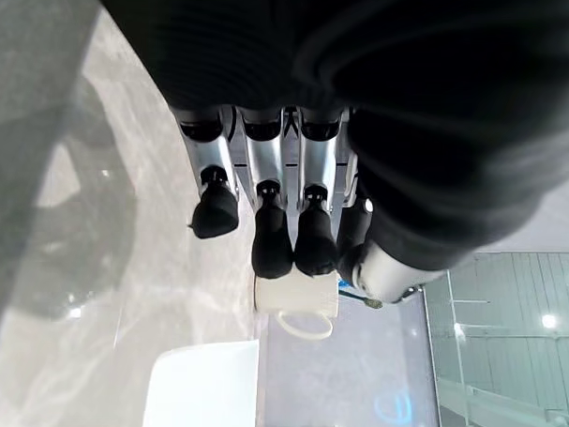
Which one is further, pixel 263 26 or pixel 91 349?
pixel 91 349

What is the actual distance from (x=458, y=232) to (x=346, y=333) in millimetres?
559

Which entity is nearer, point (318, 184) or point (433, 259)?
point (433, 259)

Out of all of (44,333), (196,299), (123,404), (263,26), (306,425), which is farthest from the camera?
(306,425)

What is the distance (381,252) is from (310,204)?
55 millimetres

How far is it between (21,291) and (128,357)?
0.226 feet

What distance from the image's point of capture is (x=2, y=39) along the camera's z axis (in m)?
0.106

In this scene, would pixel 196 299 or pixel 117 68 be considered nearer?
pixel 117 68

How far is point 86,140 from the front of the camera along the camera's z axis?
0.130 m

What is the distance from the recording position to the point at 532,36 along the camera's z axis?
40 millimetres

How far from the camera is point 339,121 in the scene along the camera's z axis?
0.122 m

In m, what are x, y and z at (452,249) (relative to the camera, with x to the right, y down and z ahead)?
(0.040, 0.008, 0.068)

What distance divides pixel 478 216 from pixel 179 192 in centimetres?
18.9

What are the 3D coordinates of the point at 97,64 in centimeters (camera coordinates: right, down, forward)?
(-8.3, -6.6, 13.8)

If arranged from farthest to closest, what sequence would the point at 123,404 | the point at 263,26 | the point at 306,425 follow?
the point at 306,425, the point at 123,404, the point at 263,26

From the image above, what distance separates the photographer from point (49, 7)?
121 mm

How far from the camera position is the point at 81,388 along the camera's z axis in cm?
12.0

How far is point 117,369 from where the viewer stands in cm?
14.2

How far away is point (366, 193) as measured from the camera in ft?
0.256

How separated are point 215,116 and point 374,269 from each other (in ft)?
0.259

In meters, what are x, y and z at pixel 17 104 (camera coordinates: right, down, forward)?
(-0.094, -0.038, 0.109)

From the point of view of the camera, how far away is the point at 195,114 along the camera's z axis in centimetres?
10.4

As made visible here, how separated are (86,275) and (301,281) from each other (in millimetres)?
343
